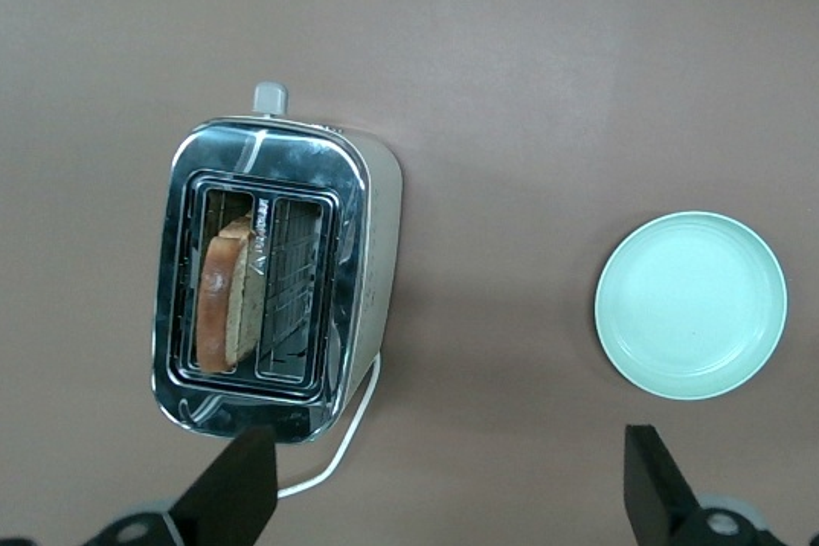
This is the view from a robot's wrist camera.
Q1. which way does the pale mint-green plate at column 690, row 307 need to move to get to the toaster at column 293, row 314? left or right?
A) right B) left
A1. B

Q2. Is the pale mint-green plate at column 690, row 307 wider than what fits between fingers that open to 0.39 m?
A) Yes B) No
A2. B

